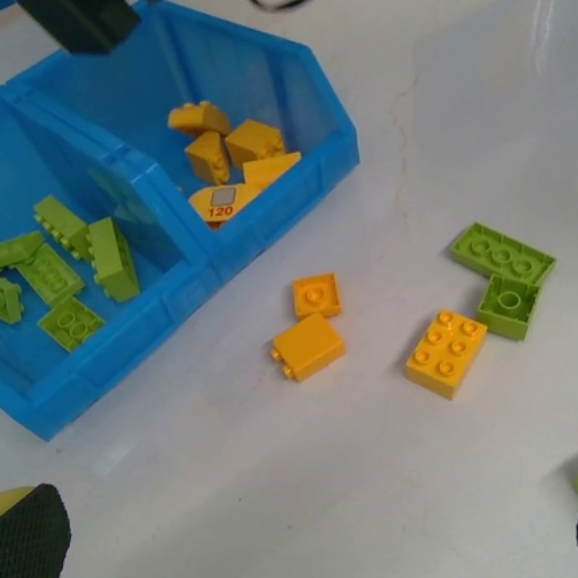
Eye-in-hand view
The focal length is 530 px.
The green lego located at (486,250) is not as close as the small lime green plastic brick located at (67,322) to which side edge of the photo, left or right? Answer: left
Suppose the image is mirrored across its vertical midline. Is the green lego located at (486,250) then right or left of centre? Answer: left
